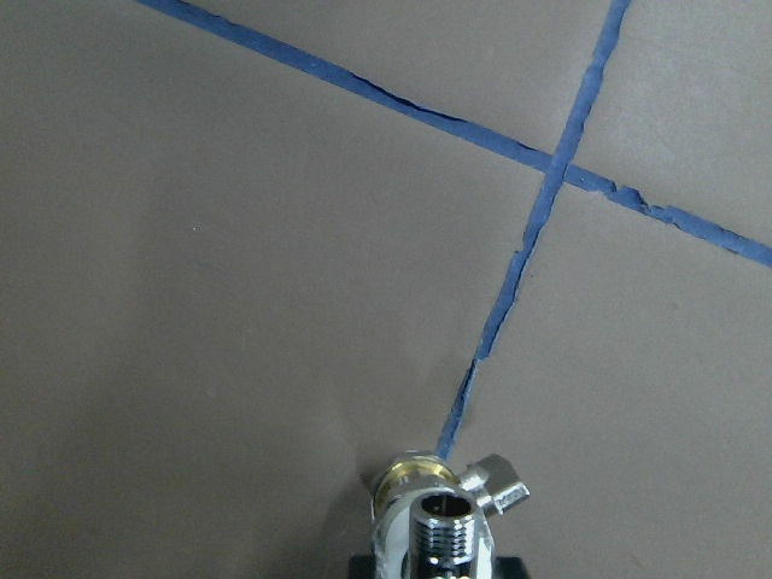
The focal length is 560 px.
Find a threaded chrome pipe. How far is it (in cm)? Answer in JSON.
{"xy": [443, 519], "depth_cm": 16.9}
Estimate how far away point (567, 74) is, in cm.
28.7
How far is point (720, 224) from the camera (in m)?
0.28
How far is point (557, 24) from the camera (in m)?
0.29
